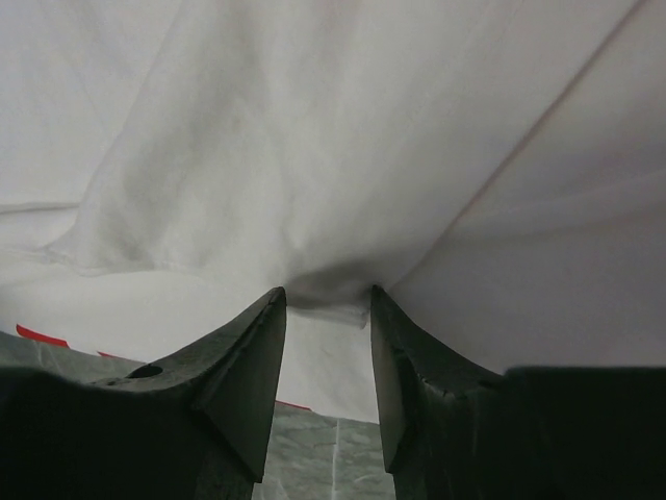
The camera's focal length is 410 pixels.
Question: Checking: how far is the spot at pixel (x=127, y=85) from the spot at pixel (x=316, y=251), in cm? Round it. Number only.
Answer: 10

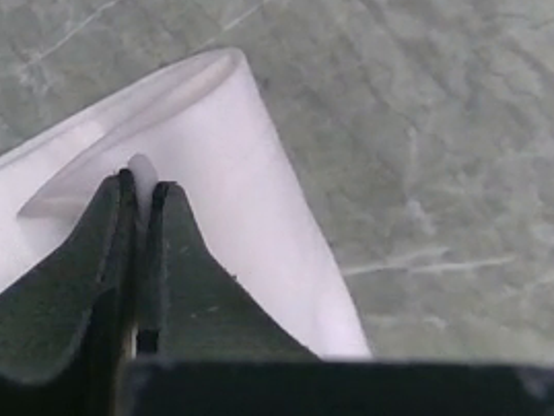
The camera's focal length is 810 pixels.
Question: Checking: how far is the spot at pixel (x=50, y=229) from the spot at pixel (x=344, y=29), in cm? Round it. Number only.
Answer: 9

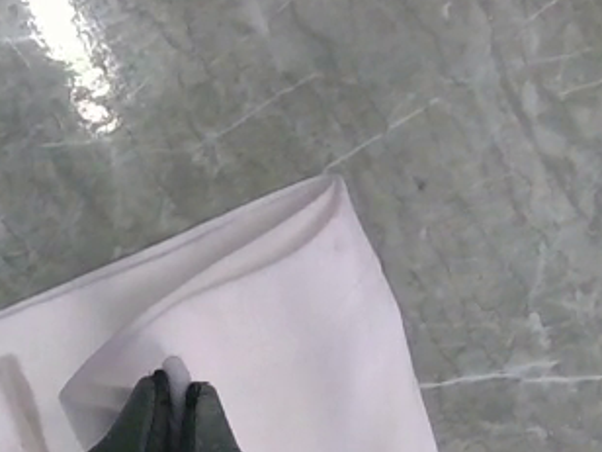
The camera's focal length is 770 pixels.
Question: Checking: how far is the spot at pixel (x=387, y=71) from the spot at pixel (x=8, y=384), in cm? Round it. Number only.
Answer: 13

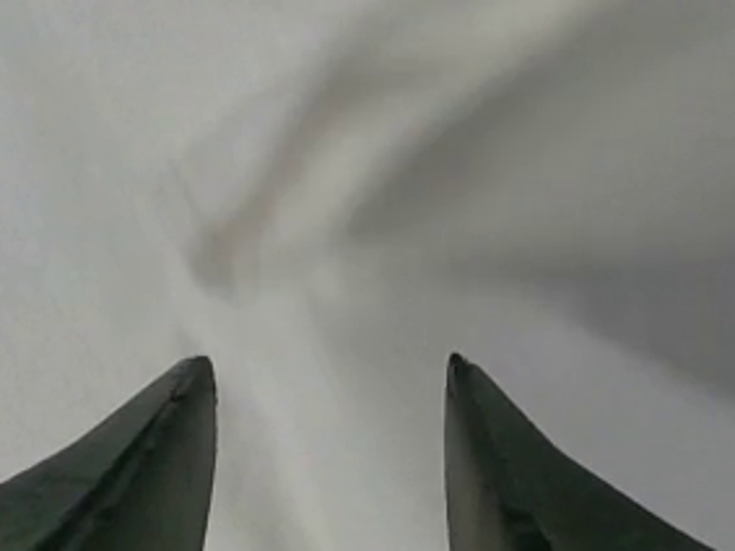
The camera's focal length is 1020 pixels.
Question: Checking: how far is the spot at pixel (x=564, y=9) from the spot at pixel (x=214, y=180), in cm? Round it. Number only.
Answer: 7

